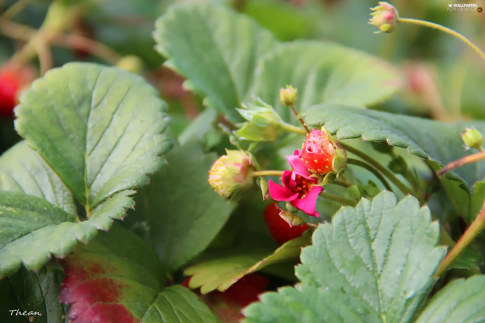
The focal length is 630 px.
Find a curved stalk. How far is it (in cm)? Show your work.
Pixel: (379, 169)
Edges: (339, 141), (420, 199)
Span in pixels = √((420 - 339)² + (199 - 141)²) = 100 px
Actual span ≈ 4.0 cm
Depth = focal length × actual span / span in pixels = 630 × 4.0 / 100 = 25.2 cm
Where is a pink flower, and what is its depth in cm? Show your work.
Pixel: (297, 191)
Edges: (269, 180), (316, 200)
Span in pixels = √((316 - 269)² + (200 - 180)²) = 51 px
Actual span ≈ 2.0 cm
Depth = focal length × actual span / span in pixels = 630 × 2.0 / 51 = 24.7 cm
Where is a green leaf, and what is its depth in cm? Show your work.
Pixel: (95, 129)
Edges: (25, 91), (162, 164)
Span in pixels = √((162 - 25)² + (164 - 91)²) = 155 px
Actual span ≈ 6.4 cm
Depth = focal length × actual span / span in pixels = 630 × 6.4 / 155 = 26.0 cm
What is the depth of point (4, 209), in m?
0.228
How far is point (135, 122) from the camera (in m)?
0.259
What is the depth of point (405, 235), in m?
0.223
